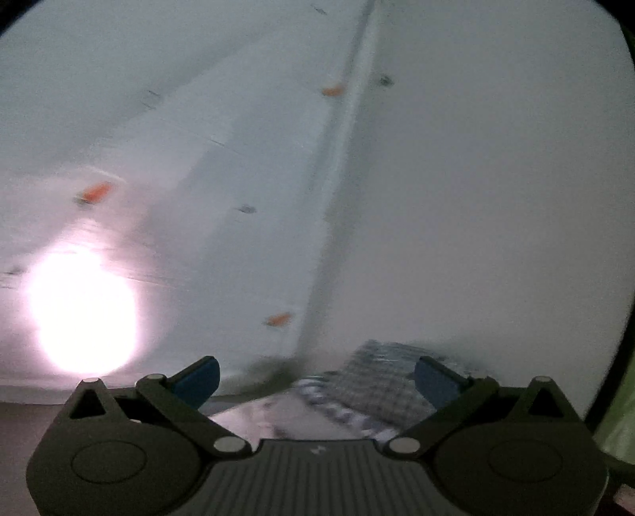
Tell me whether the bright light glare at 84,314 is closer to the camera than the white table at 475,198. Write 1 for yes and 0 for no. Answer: 1
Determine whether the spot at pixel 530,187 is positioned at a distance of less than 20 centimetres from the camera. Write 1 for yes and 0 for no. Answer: 0
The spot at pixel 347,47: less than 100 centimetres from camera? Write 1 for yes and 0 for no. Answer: 1
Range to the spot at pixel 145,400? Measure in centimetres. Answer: Depth: 7.4 centimetres.
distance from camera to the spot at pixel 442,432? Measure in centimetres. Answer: About 6.1 centimetres.
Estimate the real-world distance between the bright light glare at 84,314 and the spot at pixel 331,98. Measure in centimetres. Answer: They're about 69.2 centimetres apart.
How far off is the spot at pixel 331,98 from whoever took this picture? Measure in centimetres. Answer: I'd say 61.9 centimetres.
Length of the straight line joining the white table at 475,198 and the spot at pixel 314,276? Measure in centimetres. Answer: Just about 41.8 centimetres.
